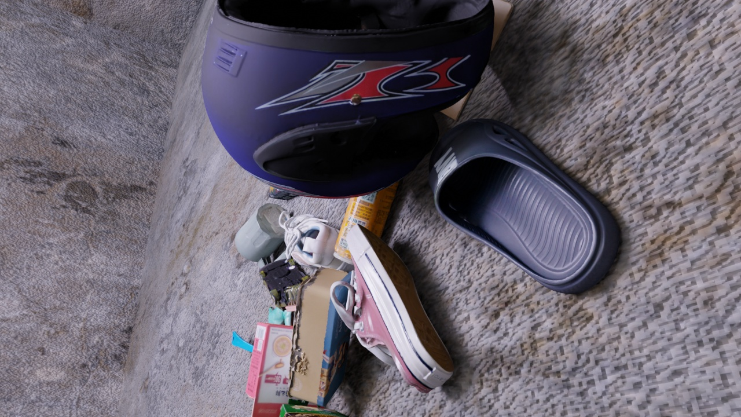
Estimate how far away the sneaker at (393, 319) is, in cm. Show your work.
Edges: (348, 234), (441, 385)
Actual size parallel to the image plane ≈ 21.0 cm
Apparent size = sqrt((441 - 348)^2 + (385 - 234)^2) = 177 px
Focal length ≈ 530 px
Depth = focal length * actual size / apparent size = 530 * 21.0 / 177 = 62.9 cm
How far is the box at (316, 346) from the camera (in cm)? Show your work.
Edges: (327, 269), (316, 405)
Actual size parallel to the image plane ≈ 18.0 cm
Apparent size = sqrt((327 - 316)^2 + (405 - 269)^2) = 136 px
Depth = focal length * actual size / apparent size = 530 * 18.0 / 136 = 70.1 cm
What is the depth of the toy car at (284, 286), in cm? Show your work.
Edges: (272, 261), (294, 305)
Actual size parallel to the image plane ≈ 8.6 cm
Apparent size = sqrt((294 - 272)^2 + (305 - 261)^2) = 49 px
Depth = focal length * actual size / apparent size = 530 * 8.6 / 49 = 93.0 cm
